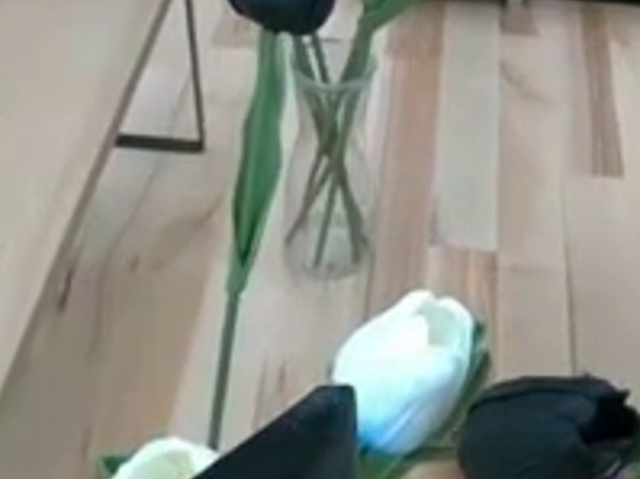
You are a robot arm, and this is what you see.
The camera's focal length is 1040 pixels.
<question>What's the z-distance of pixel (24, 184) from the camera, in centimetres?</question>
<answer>Around 48.9 cm</answer>
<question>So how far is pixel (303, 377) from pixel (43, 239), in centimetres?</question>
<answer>Around 19.1 cm</answer>
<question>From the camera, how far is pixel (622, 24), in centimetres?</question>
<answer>Around 85.2 cm</answer>
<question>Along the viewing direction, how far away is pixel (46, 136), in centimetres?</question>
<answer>Around 51.2 cm</answer>
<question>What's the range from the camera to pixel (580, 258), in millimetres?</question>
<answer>Around 664 mm</answer>
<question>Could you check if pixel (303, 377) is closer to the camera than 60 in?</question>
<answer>Yep</answer>
